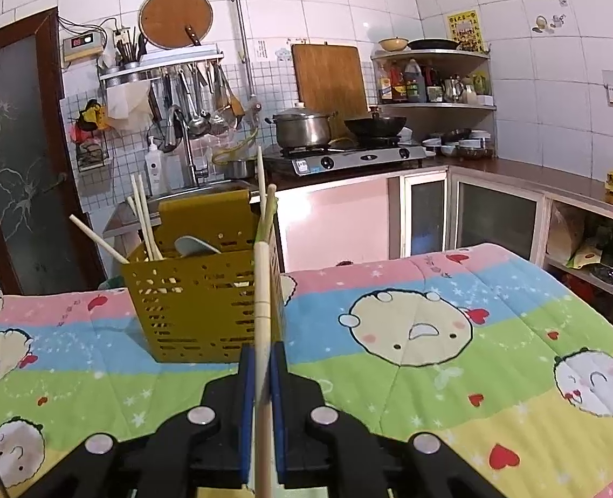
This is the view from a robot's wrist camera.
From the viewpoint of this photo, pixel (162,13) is 1.213 meters away.
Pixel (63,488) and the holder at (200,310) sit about 0.275 meters from each other.
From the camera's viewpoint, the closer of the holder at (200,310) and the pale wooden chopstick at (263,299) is the pale wooden chopstick.
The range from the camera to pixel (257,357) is 0.114 meters.
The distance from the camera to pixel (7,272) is 1.219 meters.
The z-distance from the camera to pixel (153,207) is 1.193 meters.
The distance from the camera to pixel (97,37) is 1.096 meters.
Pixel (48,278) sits 1.357 meters from the camera.
